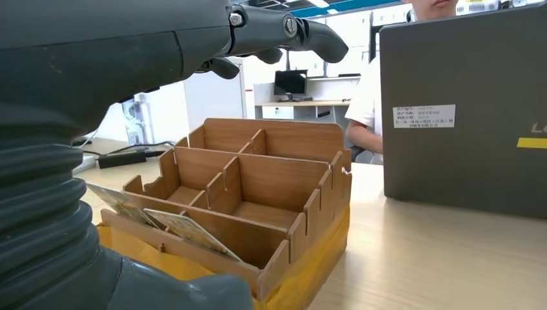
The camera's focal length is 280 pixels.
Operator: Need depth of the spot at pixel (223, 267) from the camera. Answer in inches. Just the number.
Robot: 7.5
